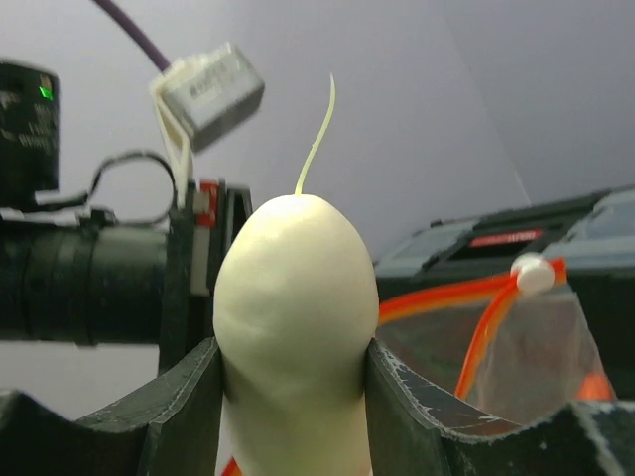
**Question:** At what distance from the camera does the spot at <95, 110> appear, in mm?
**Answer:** It's roughly 530mm from the lens.

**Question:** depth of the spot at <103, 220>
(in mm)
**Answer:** Close to 193mm.

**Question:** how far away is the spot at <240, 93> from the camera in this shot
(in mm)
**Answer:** Around 190mm.

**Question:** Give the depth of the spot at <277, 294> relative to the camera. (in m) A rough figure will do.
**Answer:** Close to 0.11m.

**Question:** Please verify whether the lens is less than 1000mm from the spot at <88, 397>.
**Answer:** Yes.

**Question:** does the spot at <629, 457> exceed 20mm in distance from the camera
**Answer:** Yes.

